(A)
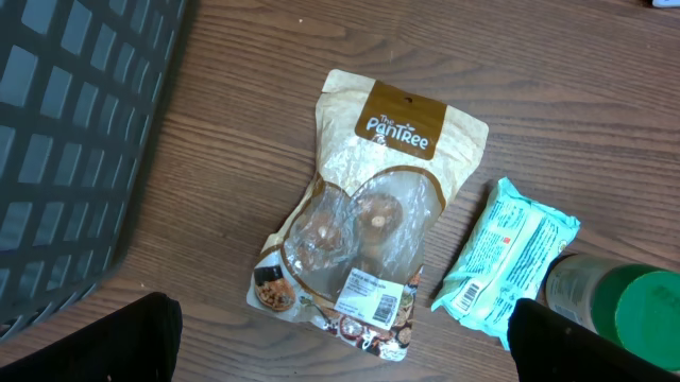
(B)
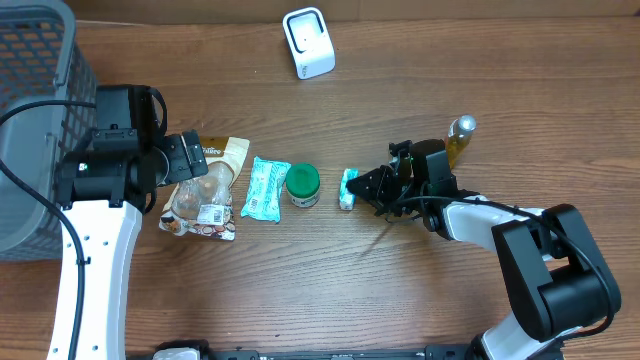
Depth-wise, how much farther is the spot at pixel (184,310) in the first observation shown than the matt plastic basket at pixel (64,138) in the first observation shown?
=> roughly 0.125m
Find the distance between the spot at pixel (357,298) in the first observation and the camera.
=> roughly 0.277m
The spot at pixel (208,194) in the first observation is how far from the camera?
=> roughly 0.318m
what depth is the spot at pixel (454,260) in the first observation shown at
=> roughly 0.312m
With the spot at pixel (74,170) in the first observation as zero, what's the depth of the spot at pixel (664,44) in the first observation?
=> roughly 0.115m
